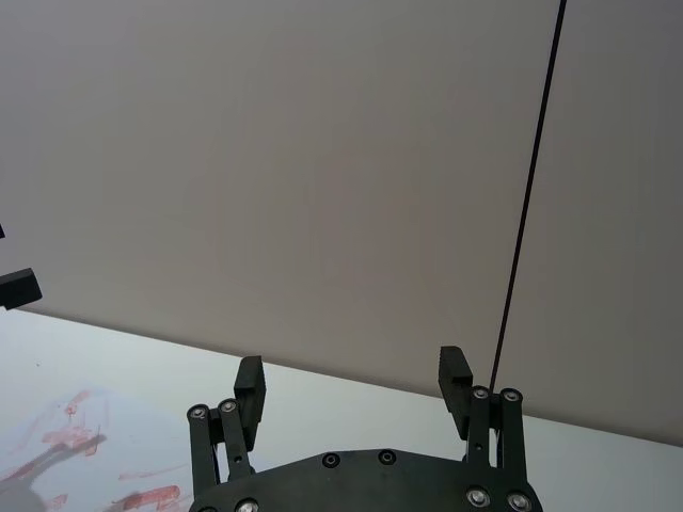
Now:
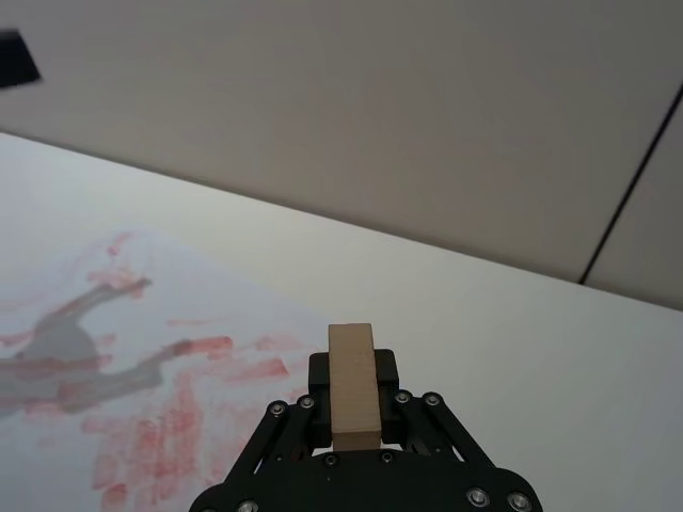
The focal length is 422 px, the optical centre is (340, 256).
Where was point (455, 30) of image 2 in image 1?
[353, 223]
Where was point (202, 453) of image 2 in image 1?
out of view
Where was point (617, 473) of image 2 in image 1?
out of view
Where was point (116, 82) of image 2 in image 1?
[86, 256]
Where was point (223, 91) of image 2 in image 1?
[179, 263]
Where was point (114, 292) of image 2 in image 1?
[69, 451]
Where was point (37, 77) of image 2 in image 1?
[40, 297]
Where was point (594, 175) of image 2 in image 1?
[471, 321]
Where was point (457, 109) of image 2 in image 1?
[363, 276]
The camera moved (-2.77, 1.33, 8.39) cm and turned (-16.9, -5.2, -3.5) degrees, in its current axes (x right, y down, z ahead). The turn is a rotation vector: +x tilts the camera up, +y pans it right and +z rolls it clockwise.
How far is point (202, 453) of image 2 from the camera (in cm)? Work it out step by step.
Match in image 1: out of view, so can't triangulate
Depth by eye ~ 25.1 cm
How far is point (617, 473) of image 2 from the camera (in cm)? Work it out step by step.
Match in image 1: out of view, so can't triangulate
Depth by eye ~ 24.6 cm
